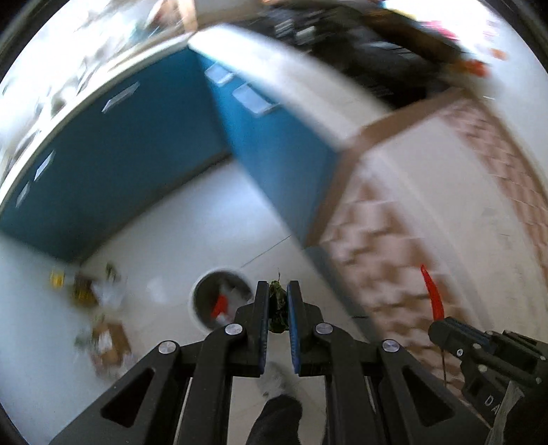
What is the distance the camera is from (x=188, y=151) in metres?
0.89

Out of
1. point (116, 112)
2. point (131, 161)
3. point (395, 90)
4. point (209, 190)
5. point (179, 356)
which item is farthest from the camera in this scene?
point (209, 190)

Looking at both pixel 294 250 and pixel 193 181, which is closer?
pixel 294 250

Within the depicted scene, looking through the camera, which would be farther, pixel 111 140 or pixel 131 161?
pixel 131 161

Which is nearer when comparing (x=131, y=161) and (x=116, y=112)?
(x=116, y=112)

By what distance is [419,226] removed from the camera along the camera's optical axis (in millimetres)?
210

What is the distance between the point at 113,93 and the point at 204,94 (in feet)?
1.17

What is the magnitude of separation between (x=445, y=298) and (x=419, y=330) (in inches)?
4.45

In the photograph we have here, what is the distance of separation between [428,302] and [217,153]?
105.0cm

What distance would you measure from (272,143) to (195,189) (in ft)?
2.27

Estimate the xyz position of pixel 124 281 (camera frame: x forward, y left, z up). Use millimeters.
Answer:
(867, 772, -297)

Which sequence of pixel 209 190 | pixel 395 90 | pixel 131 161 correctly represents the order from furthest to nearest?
pixel 209 190, pixel 131 161, pixel 395 90

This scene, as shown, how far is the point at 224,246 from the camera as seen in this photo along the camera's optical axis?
36.52 inches

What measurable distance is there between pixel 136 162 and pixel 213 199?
0.42m

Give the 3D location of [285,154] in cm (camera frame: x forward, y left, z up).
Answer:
(46.2, -2.6, 15.3)

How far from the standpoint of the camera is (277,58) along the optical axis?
0.35 meters

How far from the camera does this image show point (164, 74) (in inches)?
20.31

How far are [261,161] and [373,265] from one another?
18.10 inches

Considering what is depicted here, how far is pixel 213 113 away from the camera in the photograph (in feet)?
2.62

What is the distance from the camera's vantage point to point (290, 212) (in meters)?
0.67

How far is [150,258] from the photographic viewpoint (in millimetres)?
913

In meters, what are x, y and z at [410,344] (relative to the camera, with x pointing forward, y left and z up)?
(0.299, -0.267, -0.235)

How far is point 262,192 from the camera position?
0.88m
